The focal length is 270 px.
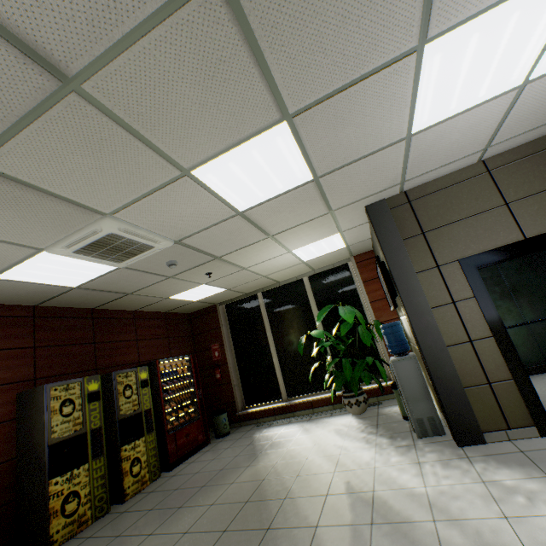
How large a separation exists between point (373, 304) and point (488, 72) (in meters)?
4.81

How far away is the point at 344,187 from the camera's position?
342cm

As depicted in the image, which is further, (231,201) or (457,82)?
(231,201)

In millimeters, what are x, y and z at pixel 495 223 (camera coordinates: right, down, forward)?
(2838, -626, 3486)

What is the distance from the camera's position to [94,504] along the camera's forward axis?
149 inches

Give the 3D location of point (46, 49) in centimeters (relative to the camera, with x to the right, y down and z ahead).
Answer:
(-114, -113, 138)

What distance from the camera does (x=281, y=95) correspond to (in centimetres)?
197

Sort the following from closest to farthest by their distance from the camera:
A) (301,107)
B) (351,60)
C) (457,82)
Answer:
(351,60), (301,107), (457,82)

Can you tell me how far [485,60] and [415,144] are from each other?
34.4 inches

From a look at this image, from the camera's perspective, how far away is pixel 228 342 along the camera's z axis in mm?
7680

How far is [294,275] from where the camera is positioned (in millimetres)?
7121

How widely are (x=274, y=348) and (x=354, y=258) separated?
3116mm

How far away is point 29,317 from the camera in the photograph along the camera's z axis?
4.46 meters

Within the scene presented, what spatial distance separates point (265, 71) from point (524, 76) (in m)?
2.36

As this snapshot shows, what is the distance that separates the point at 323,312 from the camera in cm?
586

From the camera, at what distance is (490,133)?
310 centimetres

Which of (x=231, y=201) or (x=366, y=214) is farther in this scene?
(x=366, y=214)

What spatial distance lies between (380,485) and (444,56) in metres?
3.93

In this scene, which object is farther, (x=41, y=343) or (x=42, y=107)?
(x=41, y=343)

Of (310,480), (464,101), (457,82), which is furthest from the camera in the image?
(310,480)

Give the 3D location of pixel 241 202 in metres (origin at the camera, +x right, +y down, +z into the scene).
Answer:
(-0.36, -0.82, 3.17)

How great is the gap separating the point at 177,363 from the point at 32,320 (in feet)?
8.92

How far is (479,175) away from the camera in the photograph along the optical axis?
3.64 m
